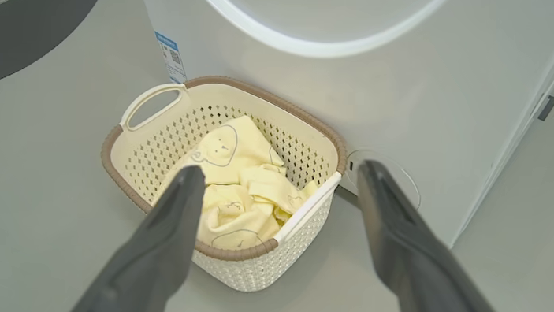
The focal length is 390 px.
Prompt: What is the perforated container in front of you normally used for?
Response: It is normally used for holding and carrying laundry.

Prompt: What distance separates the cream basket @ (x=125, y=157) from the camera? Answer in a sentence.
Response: It's 51.8 cm away.

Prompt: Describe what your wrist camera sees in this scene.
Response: A cream woven-style basket with a brown rim sits on a grey floor, holding pale yellow fabric. Behind it is a white appliance that looks like a washing machine or dryer, with part of a round door frame visible. My two dark gripper fingers are blurred in the foreground.

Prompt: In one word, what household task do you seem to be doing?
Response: Laundry

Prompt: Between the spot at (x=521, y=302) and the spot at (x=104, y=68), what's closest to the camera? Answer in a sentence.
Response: The spot at (x=521, y=302) sits closer.

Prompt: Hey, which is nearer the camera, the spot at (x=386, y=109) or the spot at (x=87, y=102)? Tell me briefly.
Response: The spot at (x=386, y=109), by the look of it.

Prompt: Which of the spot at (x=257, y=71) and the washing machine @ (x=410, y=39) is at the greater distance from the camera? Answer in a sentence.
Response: The spot at (x=257, y=71) is farther.

